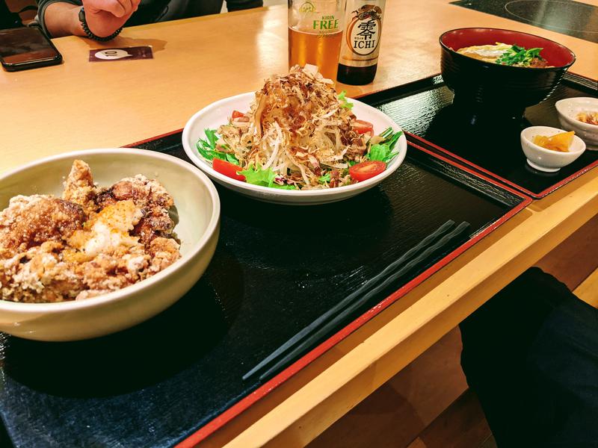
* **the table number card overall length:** 88 millimetres
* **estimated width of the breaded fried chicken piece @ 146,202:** 55 millimetres
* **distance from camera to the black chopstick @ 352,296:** 443 millimetres
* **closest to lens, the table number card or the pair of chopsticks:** The pair of chopsticks
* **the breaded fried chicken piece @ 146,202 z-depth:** 454 millimetres
